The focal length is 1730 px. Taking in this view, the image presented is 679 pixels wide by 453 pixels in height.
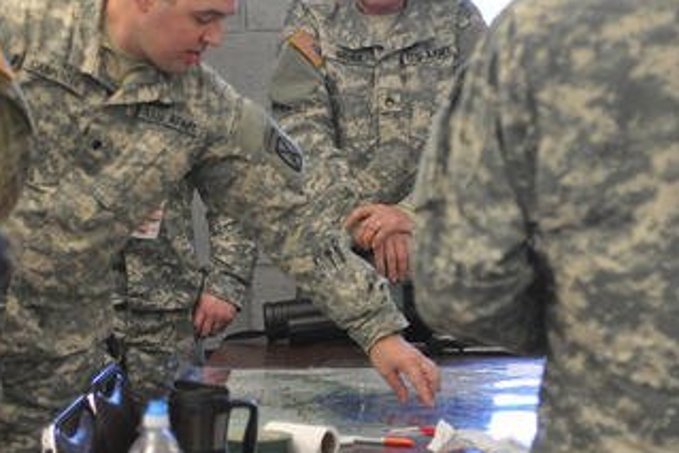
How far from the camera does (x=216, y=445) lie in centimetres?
229

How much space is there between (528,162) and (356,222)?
2.13 metres

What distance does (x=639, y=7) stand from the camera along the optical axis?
184 cm

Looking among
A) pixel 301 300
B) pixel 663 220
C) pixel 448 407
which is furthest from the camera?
pixel 301 300

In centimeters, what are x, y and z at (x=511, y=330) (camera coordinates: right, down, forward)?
(20, 12, 197)

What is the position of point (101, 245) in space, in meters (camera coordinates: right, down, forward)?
(-0.45, 0.04, 3.29)

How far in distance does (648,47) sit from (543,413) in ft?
1.39

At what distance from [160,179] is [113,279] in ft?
1.14

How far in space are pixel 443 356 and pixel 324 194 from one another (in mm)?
665

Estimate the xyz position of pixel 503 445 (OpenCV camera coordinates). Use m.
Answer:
(0.26, 0.35, 2.79)

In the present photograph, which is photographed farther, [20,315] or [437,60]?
[437,60]

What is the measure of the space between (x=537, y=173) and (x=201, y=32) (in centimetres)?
137

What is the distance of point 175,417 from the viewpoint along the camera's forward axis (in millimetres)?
2309

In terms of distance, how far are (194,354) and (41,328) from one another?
31.0 inches

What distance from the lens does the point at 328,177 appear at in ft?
14.4

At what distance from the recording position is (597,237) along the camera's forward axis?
1.86 metres

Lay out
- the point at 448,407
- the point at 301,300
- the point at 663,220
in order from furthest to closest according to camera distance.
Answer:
the point at 301,300
the point at 448,407
the point at 663,220

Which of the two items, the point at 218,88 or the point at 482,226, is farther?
the point at 218,88

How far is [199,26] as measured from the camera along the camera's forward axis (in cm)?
313

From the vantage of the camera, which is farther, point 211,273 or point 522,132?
point 211,273

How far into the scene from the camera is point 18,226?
325 centimetres

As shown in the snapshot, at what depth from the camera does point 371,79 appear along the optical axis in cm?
457

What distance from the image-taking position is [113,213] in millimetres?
3262
